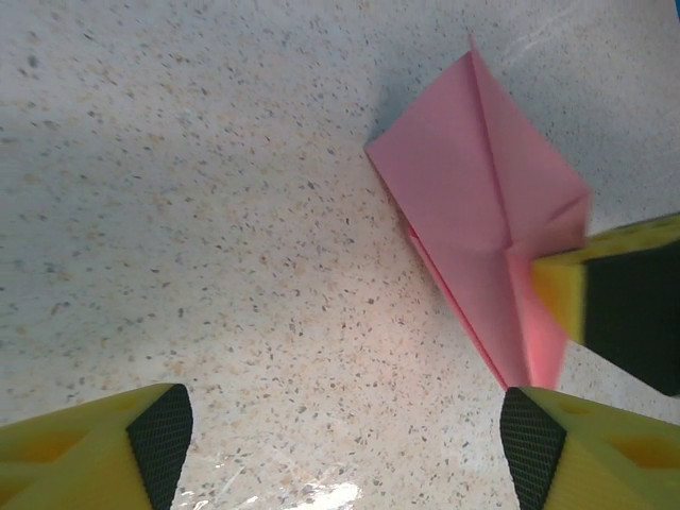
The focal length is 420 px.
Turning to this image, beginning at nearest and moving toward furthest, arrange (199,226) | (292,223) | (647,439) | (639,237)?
(647,439) < (639,237) < (199,226) < (292,223)

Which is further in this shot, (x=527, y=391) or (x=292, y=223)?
(x=292, y=223)

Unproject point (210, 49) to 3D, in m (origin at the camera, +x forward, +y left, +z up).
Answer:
(0.217, 0.068, 0.108)

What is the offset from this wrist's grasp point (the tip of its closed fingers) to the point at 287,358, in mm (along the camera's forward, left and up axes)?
(117, 28, -18)

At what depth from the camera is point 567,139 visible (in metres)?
0.375

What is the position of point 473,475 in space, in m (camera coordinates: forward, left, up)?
(0.255, -0.083, -0.138)

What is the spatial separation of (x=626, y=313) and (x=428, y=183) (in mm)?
125

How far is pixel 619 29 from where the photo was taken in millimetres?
468

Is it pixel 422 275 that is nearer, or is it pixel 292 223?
pixel 292 223

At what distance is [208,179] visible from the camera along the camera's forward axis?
205 millimetres

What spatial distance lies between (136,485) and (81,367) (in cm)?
11.8

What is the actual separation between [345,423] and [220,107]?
17.8 cm

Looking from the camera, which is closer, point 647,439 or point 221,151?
point 647,439

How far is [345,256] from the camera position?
0.237 meters

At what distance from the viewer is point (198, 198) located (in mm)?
201

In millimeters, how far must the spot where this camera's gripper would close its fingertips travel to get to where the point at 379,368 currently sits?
147

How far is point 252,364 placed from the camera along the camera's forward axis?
7.88 inches

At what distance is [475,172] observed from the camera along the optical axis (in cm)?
22.9

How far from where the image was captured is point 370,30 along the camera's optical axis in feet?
0.905

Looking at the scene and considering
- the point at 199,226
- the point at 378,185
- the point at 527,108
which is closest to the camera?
the point at 199,226

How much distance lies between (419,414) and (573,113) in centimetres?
32.0

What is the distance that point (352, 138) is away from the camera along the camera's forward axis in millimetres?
253

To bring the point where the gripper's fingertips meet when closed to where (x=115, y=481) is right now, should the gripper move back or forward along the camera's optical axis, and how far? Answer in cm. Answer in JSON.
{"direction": "back", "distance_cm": 2.8}

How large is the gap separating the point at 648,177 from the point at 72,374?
1.760 feet

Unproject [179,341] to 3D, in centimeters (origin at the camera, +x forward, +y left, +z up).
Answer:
(18.6, 7.3, -3.9)

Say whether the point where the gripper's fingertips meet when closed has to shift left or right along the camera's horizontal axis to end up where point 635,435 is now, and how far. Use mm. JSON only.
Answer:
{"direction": "right", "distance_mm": 48}

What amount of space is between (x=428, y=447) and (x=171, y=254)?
0.592ft
